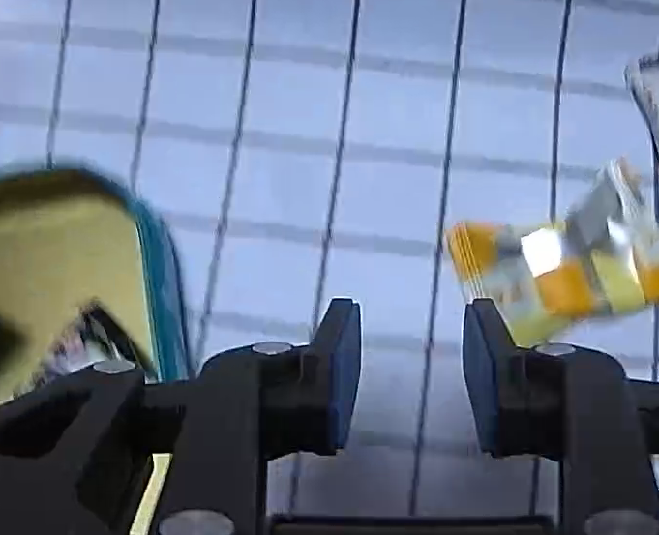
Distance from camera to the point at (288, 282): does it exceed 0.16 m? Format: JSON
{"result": true}
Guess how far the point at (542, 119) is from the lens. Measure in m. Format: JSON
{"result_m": 0.267}
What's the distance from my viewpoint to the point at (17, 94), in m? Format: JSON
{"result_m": 0.286}
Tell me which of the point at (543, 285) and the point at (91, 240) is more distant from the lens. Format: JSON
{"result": "point at (91, 240)"}
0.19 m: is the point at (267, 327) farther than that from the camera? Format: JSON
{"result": true}
